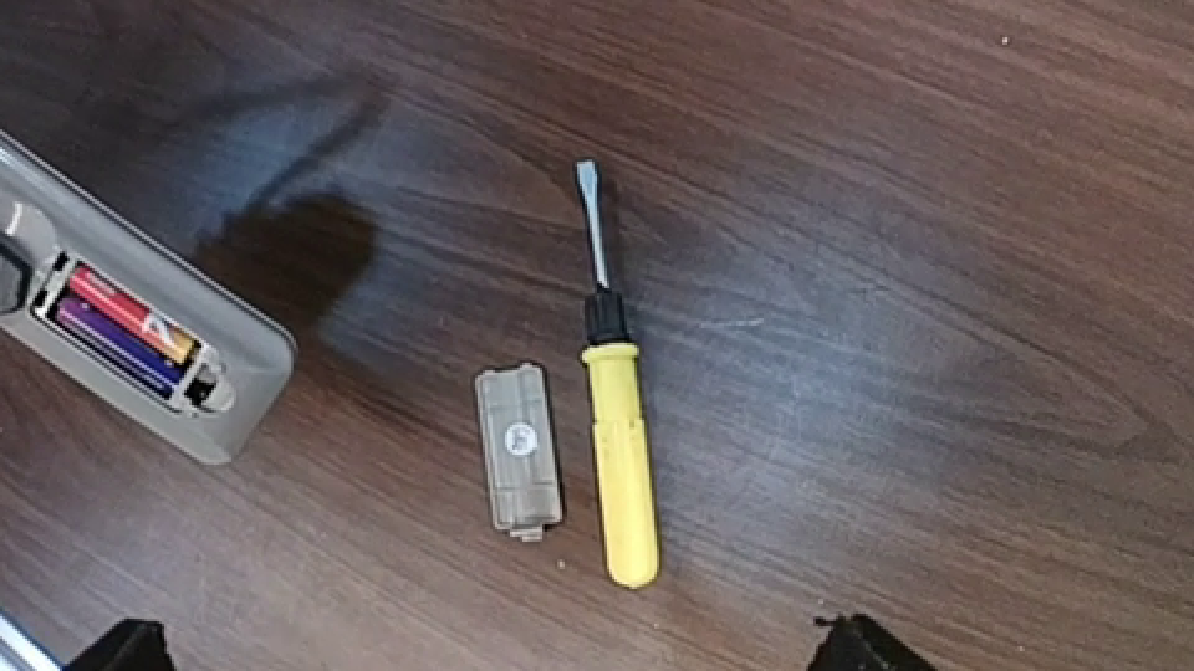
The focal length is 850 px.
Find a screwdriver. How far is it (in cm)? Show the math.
Pixel: (613, 356)
Edge pixels: (590, 159), (634, 587)
Size in pixels = √((634 − 590)² + (587 − 159)²) = 430 px
Actual size ≈ 14.9 cm
Depth = focal length × actual size / size in pixels = 850 × 14.9 / 430 = 29.5 cm
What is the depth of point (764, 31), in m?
0.312
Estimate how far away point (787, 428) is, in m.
0.271
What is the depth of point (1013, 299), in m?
0.262
